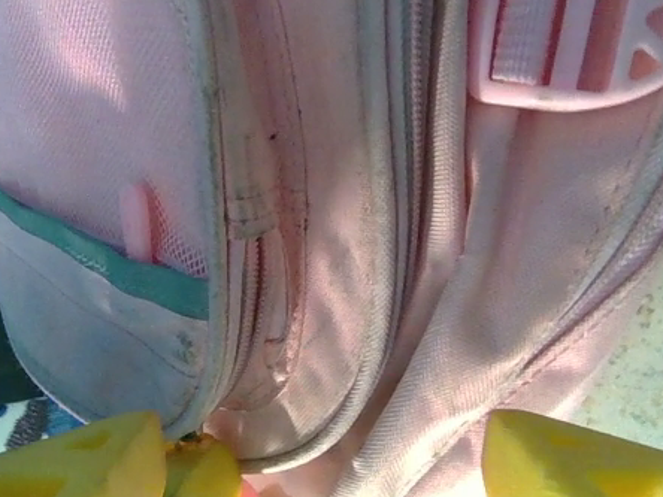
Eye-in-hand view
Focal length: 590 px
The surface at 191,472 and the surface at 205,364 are 37 millimetres apart.
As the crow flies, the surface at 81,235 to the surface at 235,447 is 79 millimetres.
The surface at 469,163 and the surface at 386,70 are 26 millimetres apart.
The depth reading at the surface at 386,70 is 116 millimetres.
